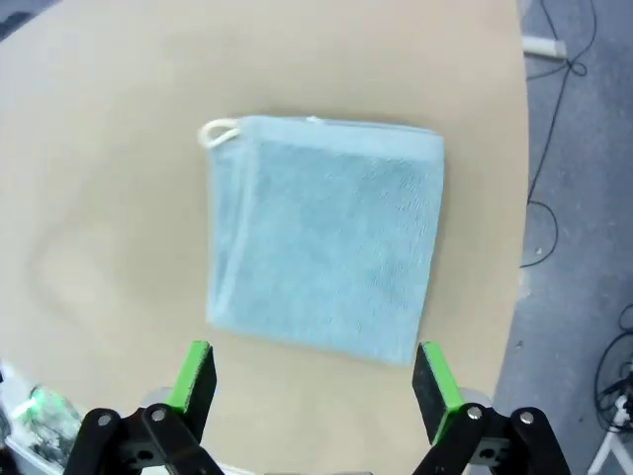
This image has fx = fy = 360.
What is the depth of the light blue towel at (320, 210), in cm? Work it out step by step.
Real size ≈ 17.0 cm
Edges: (306, 344), (330, 121)
Apparent size = √((330 - 306)² + (344 - 121)²) = 224 px
Depth = focal length × real size / apparent size = 360 × 17.0 / 224 = 27.3 cm
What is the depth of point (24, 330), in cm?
42.6
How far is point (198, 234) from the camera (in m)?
0.315
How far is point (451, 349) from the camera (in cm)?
27.9
